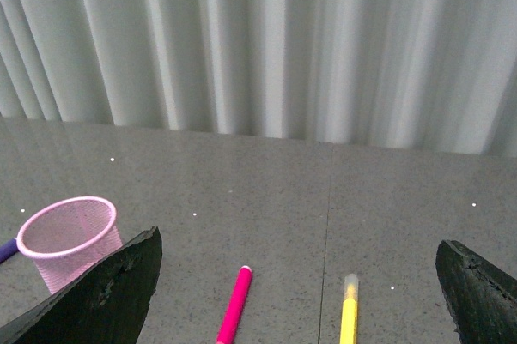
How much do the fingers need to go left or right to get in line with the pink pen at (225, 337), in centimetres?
Relative to the jaws, the side-to-side position of the pink pen at (225, 337) is 5.3 centimeters left.
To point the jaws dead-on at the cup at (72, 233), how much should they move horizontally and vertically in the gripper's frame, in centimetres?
To line the gripper up with the cup at (72, 233) in its own frame, it should move 23.2 centimeters left and 18.2 centimeters down.
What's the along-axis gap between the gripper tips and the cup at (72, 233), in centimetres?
In the pointing direction, the distance still to close between the jaws and the cup at (72, 233) is 21.6 centimeters.
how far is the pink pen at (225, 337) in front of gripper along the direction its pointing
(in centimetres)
Along the tool axis, the pink pen at (225, 337) sits beyond the tool tip by 12.5 centimeters.
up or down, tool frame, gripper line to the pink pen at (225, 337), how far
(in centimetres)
Viewed through the wrist-mounted camera, the pink pen at (225, 337) is displaced vertically from the gripper's boresight by 23.2 centimeters down.
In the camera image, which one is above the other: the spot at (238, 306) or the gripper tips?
The gripper tips appear above the spot at (238, 306) in the camera image.
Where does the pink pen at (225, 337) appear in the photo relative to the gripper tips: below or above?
The pink pen at (225, 337) appears below the gripper tips in the photo.
